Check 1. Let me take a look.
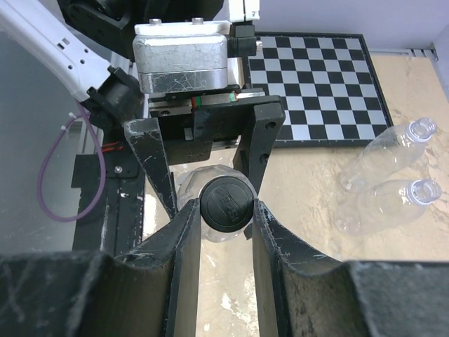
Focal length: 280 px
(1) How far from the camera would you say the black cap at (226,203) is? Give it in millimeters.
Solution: about 143 mm
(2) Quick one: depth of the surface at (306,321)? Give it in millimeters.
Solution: about 52 mm
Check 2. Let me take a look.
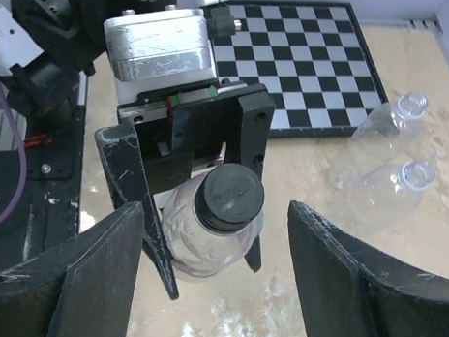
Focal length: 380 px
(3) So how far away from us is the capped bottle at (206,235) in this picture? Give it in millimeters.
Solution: about 199 mm
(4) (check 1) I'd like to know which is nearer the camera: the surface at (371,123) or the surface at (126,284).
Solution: the surface at (126,284)
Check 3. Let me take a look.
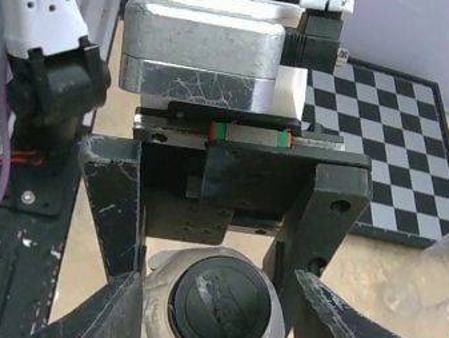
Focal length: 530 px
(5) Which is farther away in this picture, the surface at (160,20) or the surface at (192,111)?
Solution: the surface at (192,111)
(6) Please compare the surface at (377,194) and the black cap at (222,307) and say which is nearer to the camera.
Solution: the black cap at (222,307)
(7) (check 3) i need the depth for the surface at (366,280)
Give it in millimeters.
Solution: about 636 mm
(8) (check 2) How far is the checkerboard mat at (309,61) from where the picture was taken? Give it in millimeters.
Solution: about 690 mm
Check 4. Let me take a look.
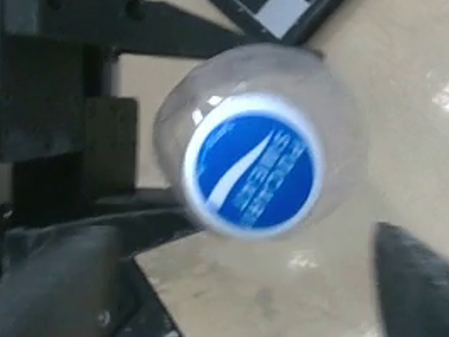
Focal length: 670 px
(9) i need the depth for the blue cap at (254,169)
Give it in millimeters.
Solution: about 131 mm
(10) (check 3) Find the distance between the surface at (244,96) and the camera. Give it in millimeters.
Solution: about 139 mm
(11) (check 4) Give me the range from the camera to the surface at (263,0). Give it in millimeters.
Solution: about 547 mm
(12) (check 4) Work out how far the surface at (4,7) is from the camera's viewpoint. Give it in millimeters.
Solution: about 192 mm
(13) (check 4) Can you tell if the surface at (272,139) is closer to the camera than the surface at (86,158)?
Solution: yes
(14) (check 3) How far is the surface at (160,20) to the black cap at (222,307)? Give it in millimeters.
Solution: about 78 mm
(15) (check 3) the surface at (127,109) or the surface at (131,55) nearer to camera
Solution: the surface at (131,55)
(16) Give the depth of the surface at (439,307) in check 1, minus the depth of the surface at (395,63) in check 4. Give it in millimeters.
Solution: -456 mm
